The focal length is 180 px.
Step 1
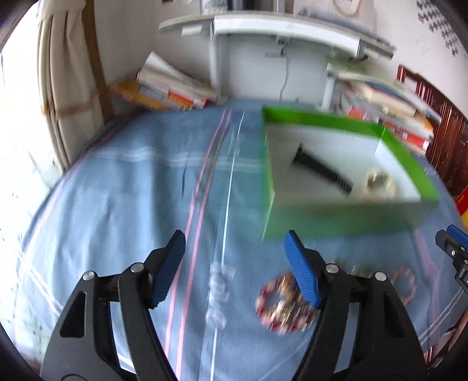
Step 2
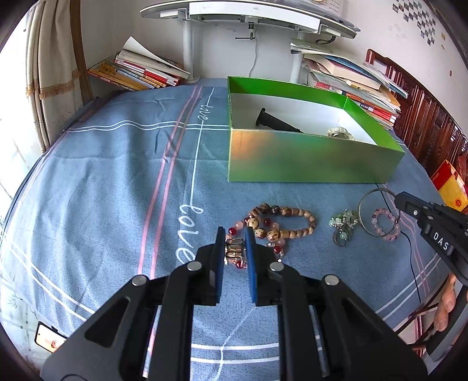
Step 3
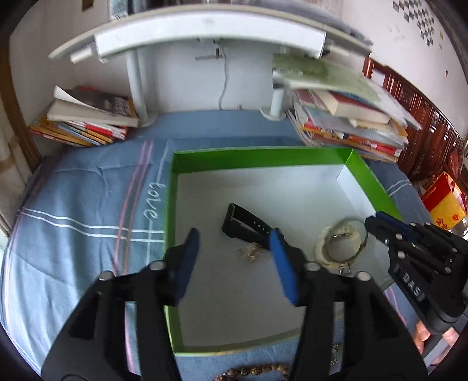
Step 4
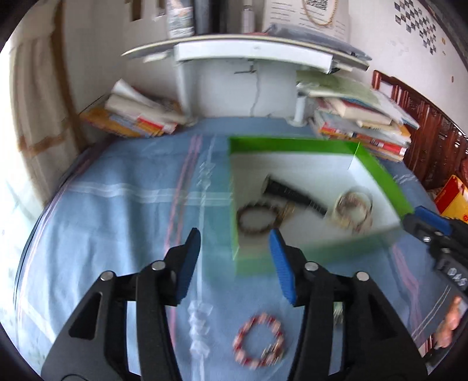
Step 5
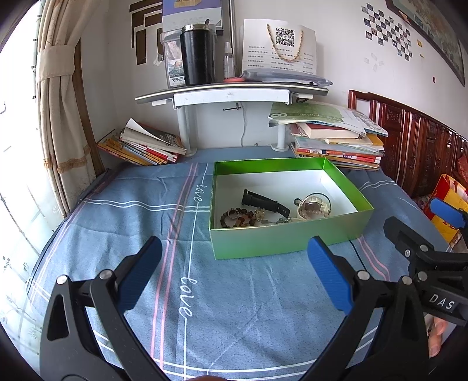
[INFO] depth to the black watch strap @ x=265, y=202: 36 cm
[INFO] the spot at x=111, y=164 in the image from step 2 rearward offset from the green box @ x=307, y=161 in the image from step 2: 3 cm
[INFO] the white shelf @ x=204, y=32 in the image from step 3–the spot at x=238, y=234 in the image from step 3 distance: 22 cm
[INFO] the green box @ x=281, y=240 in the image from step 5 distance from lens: 25 cm
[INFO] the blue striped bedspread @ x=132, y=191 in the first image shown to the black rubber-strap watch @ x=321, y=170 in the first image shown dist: 30 cm
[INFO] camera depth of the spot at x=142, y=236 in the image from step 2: 16 cm
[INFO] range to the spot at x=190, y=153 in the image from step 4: 38 cm
